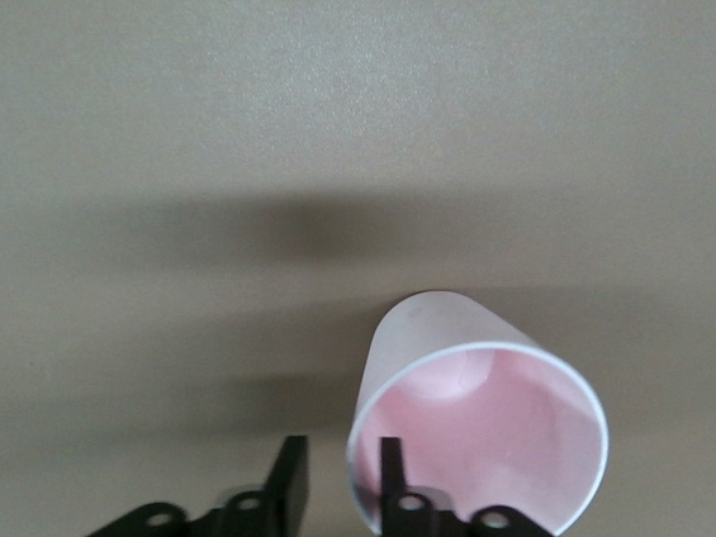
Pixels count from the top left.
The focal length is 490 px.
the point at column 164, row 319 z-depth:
21.0 cm
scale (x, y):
scale not visible
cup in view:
yes
